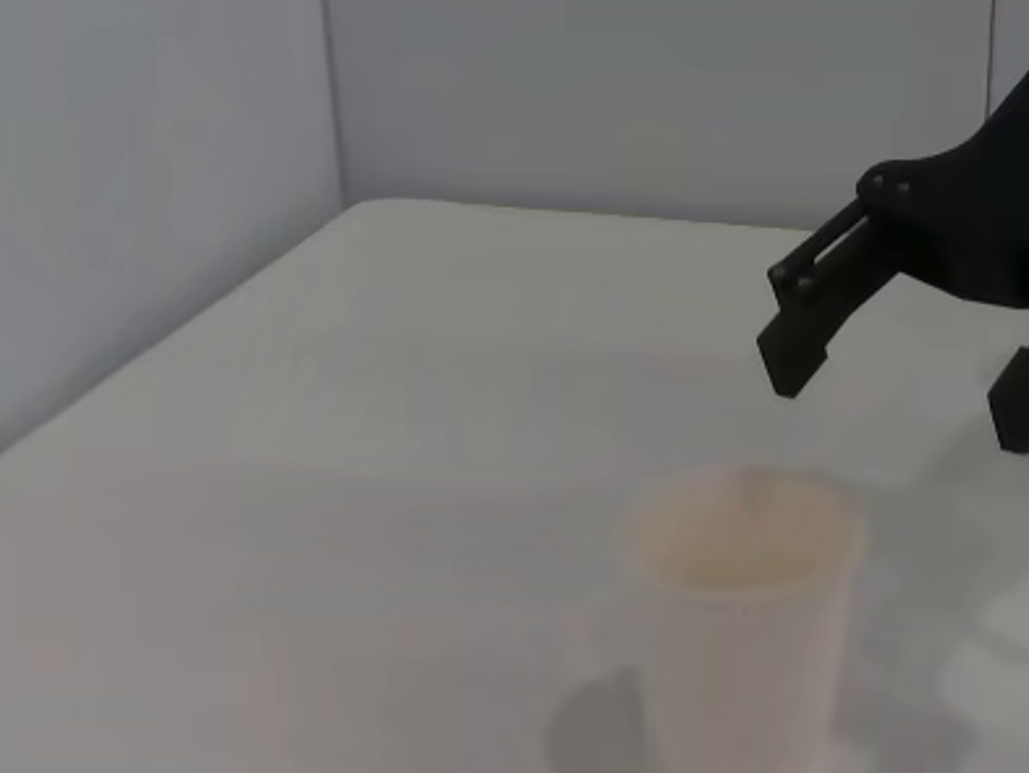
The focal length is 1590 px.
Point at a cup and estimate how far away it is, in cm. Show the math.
Location: (739, 651)
Edges: (637, 644), (844, 644)
Apparent size = 844 - 637 = 207 px
Actual size ≈ 5.8 cm
Depth = focal length · actual size / apparent size = 1590 · 5.8 / 207 = 44.6 cm
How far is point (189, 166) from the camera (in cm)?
81.0
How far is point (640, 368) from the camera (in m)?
0.75
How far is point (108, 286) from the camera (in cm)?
74.4
